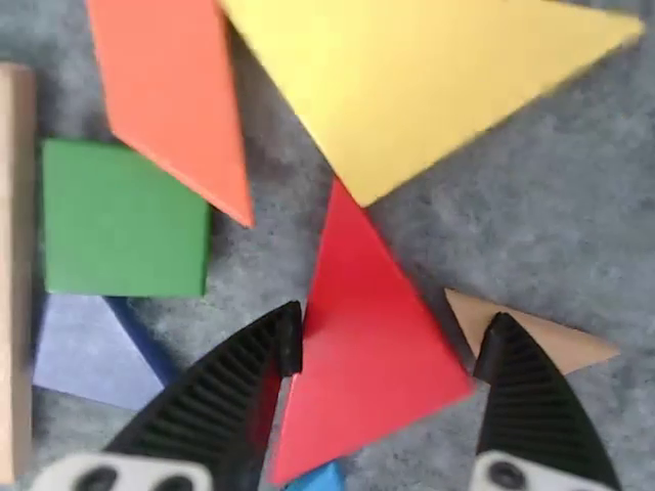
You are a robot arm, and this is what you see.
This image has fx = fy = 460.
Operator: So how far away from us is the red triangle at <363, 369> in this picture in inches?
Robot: 4.9
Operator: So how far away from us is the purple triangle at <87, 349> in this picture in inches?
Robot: 5.1
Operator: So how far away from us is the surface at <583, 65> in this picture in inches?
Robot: 3.7
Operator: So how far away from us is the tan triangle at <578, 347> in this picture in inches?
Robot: 4.8
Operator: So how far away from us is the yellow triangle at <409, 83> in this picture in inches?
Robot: 3.8
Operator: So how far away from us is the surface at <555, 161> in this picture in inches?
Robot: 4.2
